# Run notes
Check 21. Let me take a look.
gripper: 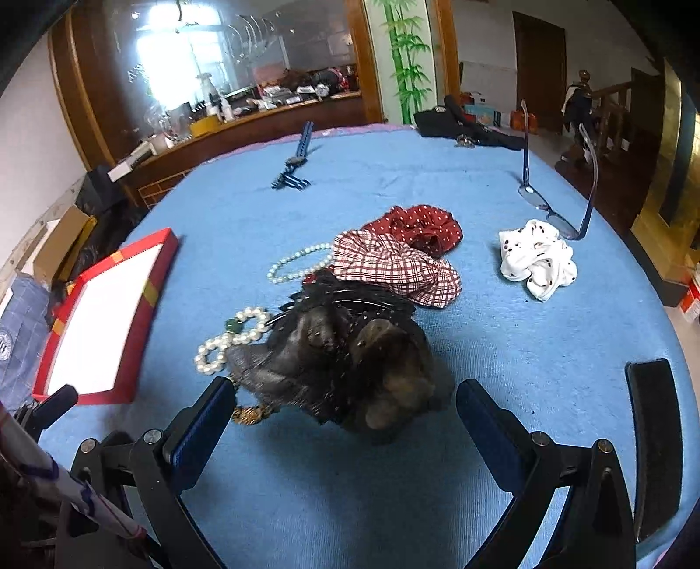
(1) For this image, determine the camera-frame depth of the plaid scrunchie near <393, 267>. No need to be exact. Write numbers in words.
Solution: seven inches
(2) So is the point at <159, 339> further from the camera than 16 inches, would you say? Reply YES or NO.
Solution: NO
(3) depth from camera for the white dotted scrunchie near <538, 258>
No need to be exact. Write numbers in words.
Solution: seven inches
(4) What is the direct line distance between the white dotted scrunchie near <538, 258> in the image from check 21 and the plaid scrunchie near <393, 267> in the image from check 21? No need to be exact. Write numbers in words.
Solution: five inches
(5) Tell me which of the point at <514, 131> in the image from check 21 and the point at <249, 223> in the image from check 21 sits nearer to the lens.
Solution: the point at <249, 223> in the image from check 21
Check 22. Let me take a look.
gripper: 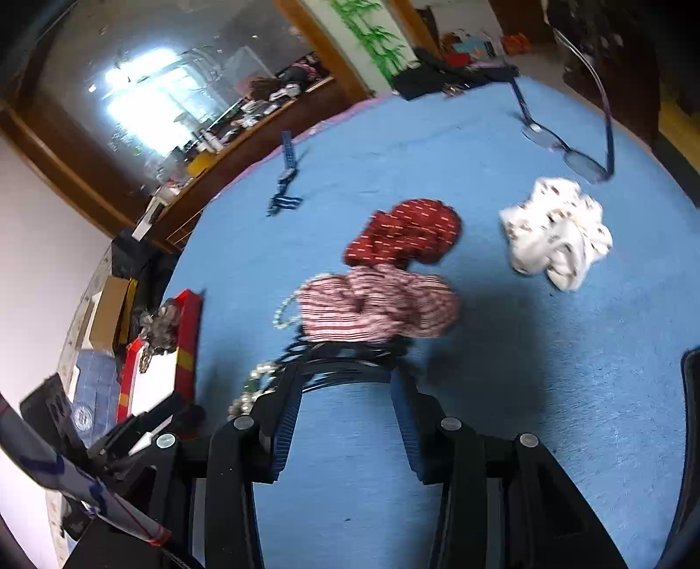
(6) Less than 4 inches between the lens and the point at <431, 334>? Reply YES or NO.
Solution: NO
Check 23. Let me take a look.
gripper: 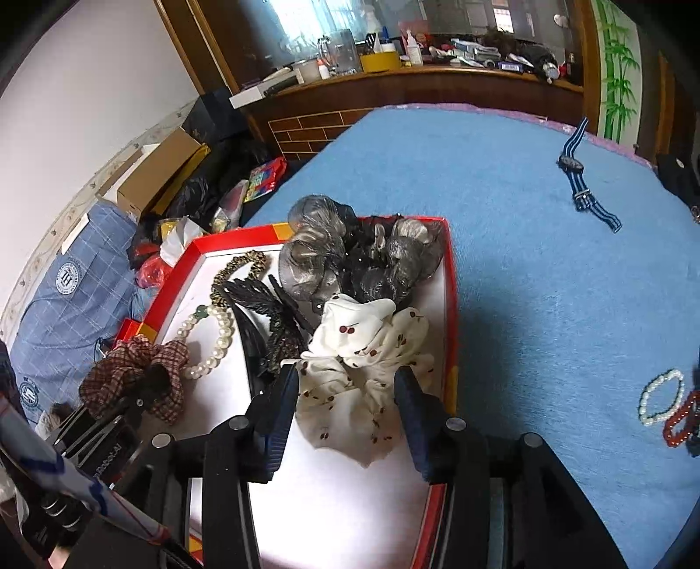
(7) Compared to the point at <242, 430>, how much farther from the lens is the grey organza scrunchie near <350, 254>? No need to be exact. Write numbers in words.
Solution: four inches
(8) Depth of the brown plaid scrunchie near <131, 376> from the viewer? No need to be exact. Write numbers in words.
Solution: six inches
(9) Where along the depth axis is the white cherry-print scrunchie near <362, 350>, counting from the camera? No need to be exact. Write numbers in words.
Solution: five inches
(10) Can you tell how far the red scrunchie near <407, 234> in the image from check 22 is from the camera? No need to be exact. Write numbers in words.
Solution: eight inches
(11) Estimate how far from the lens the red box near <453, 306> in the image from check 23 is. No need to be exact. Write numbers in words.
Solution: six inches
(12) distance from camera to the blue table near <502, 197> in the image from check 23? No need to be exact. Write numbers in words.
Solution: nine inches
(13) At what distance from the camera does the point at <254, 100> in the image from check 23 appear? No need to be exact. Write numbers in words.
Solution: twenty-nine inches
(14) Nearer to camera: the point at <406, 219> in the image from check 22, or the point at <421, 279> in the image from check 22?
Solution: the point at <421, 279> in the image from check 22
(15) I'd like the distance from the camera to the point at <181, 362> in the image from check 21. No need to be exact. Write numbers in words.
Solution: nine inches
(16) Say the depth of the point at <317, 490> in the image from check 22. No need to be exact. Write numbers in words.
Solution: six inches
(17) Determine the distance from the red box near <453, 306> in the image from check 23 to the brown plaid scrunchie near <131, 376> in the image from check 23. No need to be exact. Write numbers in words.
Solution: nine inches
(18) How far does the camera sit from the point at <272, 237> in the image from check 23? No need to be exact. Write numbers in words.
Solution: ten inches
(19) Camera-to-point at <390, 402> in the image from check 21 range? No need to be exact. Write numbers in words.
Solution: five inches
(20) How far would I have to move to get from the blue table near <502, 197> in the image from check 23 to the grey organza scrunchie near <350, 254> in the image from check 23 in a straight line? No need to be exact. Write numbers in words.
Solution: eight inches
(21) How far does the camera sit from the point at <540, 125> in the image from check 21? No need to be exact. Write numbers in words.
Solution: one hundred one inches
